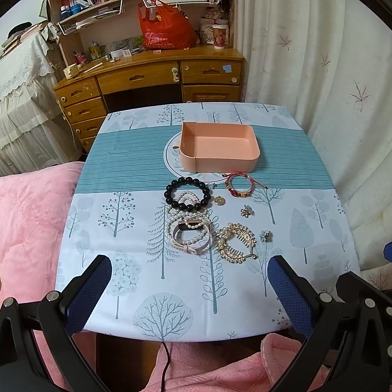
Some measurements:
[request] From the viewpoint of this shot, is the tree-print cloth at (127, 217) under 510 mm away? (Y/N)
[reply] Y.
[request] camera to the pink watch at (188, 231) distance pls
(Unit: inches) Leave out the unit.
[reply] 13.3
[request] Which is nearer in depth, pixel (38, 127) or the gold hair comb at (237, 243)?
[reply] gold hair comb at (237, 243)
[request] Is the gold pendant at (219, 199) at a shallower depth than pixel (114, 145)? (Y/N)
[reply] Y.
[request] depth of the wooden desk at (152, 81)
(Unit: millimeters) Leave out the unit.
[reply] 888
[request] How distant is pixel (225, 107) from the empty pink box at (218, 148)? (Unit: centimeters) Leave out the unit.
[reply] 21.5
